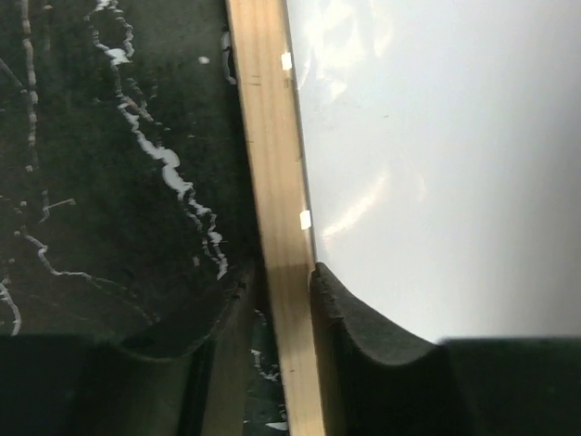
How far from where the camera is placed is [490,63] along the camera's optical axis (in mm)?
154

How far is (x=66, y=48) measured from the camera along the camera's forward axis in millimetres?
128

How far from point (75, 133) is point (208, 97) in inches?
1.85

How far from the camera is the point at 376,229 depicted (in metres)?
0.17

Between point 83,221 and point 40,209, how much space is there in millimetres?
15

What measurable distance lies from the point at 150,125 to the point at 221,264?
0.06m

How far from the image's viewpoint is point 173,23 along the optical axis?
132mm

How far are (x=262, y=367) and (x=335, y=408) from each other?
0.10 m

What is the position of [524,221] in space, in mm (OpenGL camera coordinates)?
(103, -1, -176)

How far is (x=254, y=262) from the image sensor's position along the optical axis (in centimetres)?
15.1

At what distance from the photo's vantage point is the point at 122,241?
5.83 inches

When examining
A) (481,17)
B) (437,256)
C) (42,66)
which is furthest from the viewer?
(437,256)

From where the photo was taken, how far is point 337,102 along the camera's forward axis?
0.485 ft

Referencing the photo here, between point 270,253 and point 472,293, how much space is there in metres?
0.10

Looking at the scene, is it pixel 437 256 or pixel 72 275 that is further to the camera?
pixel 437 256

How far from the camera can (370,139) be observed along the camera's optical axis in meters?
0.15

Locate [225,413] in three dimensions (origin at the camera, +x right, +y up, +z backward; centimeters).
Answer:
(-1.4, -4.1, -8.4)

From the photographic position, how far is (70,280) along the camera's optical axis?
0.488 ft

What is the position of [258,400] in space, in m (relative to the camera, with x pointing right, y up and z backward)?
(-0.014, -0.081, -0.177)

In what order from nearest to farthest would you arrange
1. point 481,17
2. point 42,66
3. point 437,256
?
point 42,66 < point 481,17 < point 437,256

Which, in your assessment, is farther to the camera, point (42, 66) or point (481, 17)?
point (481, 17)

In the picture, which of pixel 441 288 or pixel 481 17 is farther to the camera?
pixel 441 288
